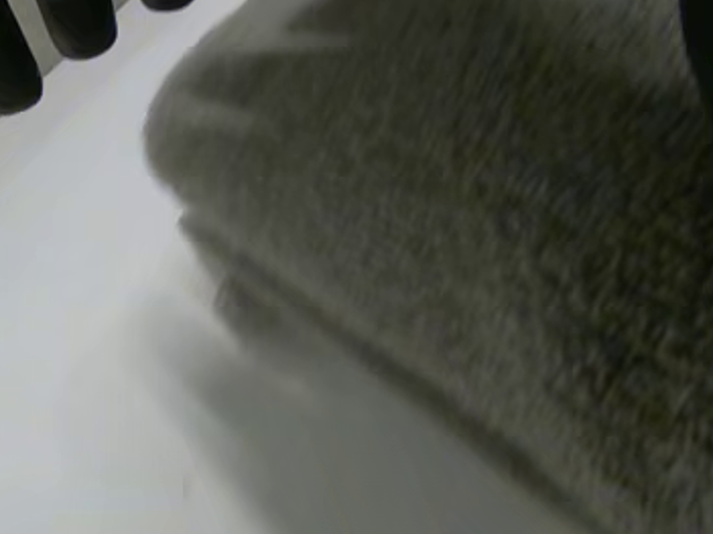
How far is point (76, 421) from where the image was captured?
0.25 m

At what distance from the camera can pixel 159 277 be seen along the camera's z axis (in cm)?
28.0

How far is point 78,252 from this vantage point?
12.96 inches

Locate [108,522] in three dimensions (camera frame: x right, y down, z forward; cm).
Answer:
(-6.7, 6.9, 21.1)

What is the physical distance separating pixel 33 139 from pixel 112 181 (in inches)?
6.93

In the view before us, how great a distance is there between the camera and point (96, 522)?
0.696ft

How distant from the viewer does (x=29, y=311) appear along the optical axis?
31.6cm

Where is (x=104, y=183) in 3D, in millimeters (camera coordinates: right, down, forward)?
(-118, -39, 369)

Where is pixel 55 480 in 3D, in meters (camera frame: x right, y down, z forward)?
(-0.090, 0.064, 0.231)

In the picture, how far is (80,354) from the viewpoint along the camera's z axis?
272 mm

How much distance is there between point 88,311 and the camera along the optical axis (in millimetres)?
289

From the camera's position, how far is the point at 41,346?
0.957 feet

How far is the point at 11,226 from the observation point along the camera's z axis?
40.4 cm
